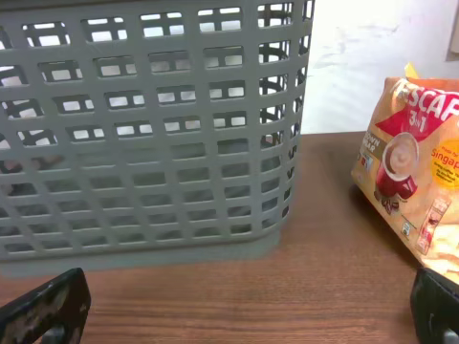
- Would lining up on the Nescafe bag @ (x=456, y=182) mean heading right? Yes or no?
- yes
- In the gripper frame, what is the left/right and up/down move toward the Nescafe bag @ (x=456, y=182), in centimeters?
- 16.8 centimeters right, 4.3 centimeters down
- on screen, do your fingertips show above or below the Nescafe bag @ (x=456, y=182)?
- below
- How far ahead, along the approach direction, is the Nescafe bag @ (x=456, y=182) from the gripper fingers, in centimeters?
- approx. 15.9 centimeters
